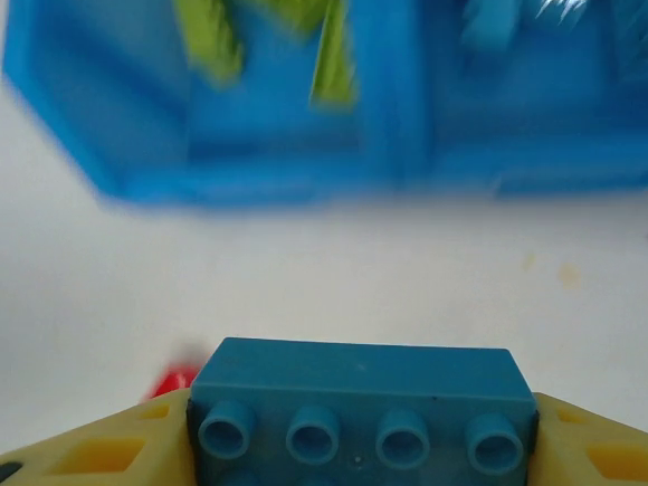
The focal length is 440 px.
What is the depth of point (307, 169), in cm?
20.2
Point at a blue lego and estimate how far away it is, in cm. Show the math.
Position in the image: (318, 435)
Opposite edges: (189, 430), (531, 445)
Size in pixels = sqrt((531 - 189)^2 + (445 - 430)^2) = 342 px
Physical size: about 6.3 cm
Depth = focal length * physical size / size in pixels = 440 * 6.3 / 342 = 8.1 cm
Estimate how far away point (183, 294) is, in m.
0.27
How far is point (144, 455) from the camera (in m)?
0.07
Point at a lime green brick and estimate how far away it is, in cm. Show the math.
Position in the image: (215, 50)
Opposite edges: (184, 44), (232, 30)
Size in pixels = sqrt((232 - 184)^2 + (44 - 30)^2) = 50 px
Physical size: about 2.9 cm
Depth = focal length * physical size / size in pixels = 440 * 2.9 / 50 = 25.5 cm
